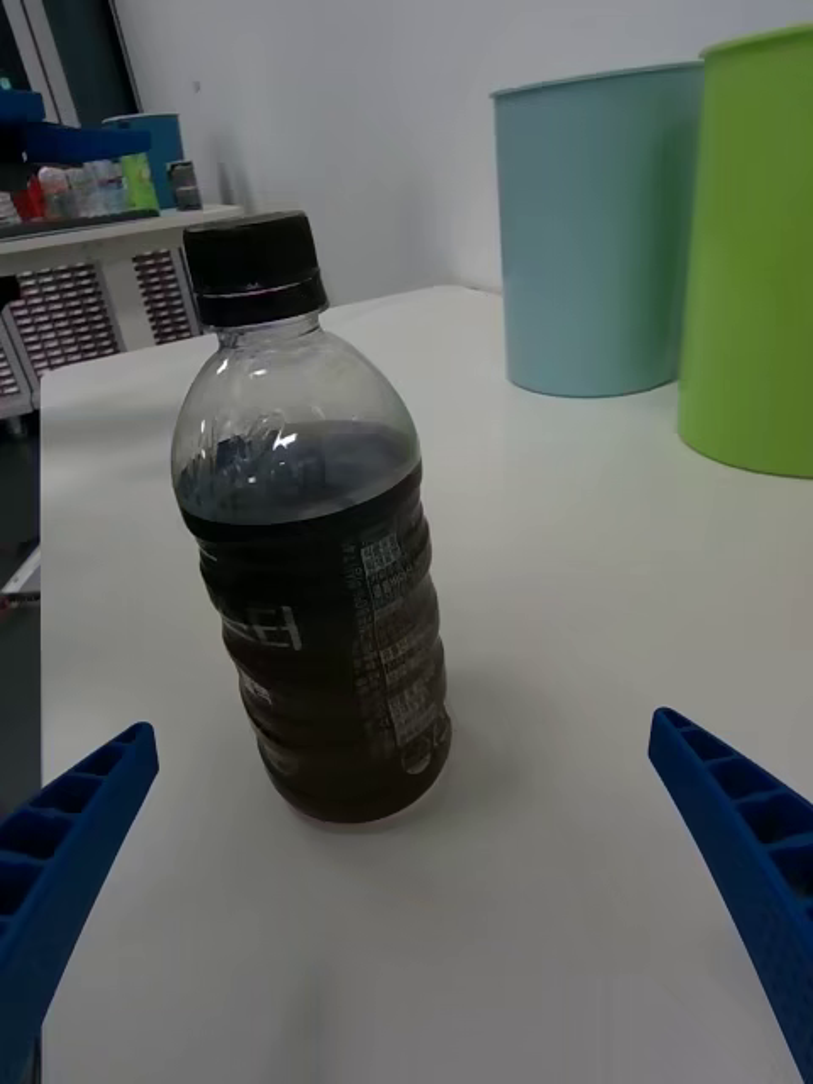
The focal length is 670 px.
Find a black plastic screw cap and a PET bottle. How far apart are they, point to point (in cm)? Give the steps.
Black plastic screw cap: at (254, 268), depth ≈ 15.2 cm
PET bottle: at (314, 542), depth ≈ 16.4 cm
Gap in the image plane ≈ 6.4 cm
Depth gap = 16.4 − 15.2 = 1.2 cm
Distance = √(gap in the image plane² + depth gap²) = √(6.4² + 1.2²) = 6.5 cm
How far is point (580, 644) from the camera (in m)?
0.289
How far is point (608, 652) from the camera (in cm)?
28.3
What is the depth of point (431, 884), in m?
0.202
